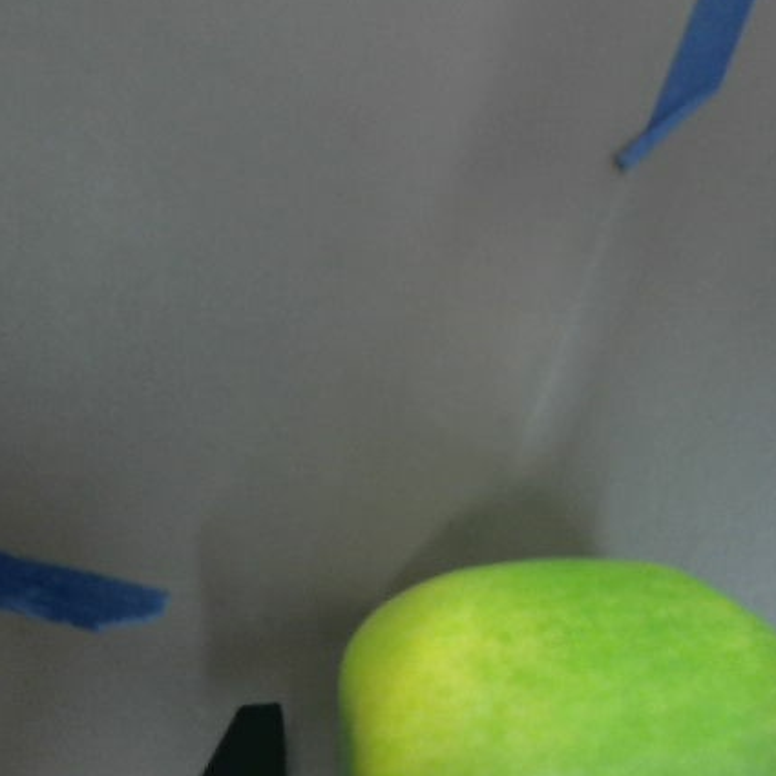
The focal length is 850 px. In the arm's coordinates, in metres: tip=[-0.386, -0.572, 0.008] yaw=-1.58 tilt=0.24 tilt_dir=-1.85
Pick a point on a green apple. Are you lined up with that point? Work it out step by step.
Green apple: pixel (543, 703)
Going straight down, the gripper lands at: (523, 701)
Offset right in the image ~ -0.009 m, after correcting for the viewing angle (in raw pixels, the point is right of the landing spot)
Offset up in the image ~ 0.023 m
Image right, in the arm's axes = (cos(yaw), sin(yaw)) = (cos(-1.58), sin(-1.58)) = (-0.009, -1.000)
Image up, in the arm's axes = (-sin(yaw), cos(yaw)) = (1.000, -0.009)
Move = offset right * image right + offset up * image up = -0.009 * (-0.009, -1.000) + 0.023 * (1.000, -0.009) = (0.023, 0.009) m
Goal = tip + move = (-0.386, -0.572) + (0.023, 0.009) = (-0.363, -0.563) m
Length of the move = sqrt(0.023**2 + 0.009**2) = 0.025 m
Lined up (within 0.02 m)? 0.025 >= 0.02, so no
